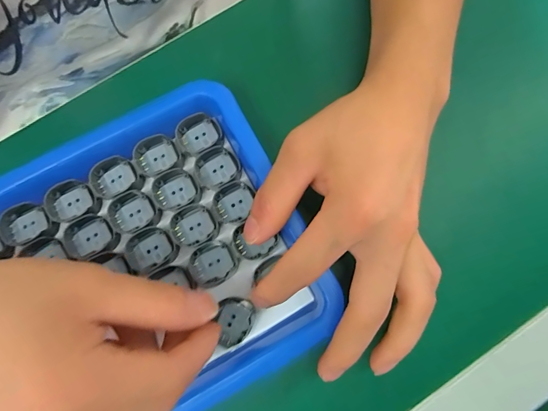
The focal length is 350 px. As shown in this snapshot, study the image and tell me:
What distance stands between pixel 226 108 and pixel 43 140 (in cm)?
14.9

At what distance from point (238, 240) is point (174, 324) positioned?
0.071 metres

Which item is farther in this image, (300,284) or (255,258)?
(255,258)

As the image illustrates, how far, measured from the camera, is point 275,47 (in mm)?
257

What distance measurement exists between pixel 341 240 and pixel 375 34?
0.134 meters

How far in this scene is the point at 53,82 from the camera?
26.2 centimetres

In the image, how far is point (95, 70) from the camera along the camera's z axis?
10.44 inches

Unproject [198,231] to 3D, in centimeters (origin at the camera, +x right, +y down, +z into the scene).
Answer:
(-4.6, 1.7, 22.4)

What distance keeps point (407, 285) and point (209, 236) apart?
0.402ft

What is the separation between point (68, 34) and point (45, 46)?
1.7cm

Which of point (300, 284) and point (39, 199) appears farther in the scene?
point (39, 199)

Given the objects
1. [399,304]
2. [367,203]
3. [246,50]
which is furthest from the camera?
[246,50]

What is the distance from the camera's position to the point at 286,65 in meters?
0.254

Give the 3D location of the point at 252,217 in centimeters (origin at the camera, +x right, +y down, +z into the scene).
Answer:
(-1.1, 0.6, 18.4)

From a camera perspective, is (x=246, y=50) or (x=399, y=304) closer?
(x=399, y=304)

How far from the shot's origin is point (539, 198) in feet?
1.290

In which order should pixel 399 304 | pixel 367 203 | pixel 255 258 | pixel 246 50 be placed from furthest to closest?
1. pixel 246 50
2. pixel 255 258
3. pixel 399 304
4. pixel 367 203

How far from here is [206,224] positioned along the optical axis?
0.735ft

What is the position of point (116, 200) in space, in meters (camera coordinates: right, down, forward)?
(-0.099, -0.003, 0.231)

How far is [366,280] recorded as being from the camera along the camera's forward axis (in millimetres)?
165

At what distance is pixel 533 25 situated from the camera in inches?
30.55

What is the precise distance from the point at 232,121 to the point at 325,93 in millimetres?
73

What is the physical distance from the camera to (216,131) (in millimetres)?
234
